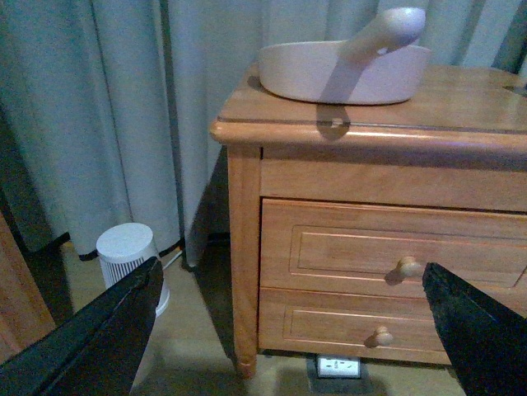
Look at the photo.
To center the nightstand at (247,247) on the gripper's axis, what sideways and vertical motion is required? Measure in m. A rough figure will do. 0.03 m to the left; 0.18 m down.
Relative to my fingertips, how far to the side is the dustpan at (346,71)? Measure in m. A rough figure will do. 0.08 m to the right.
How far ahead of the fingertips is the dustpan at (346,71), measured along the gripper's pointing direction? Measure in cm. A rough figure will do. About 29 cm.
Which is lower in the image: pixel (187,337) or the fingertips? Pixel (187,337).
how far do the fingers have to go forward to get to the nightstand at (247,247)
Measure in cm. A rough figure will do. About 24 cm.
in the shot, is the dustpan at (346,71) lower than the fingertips No.
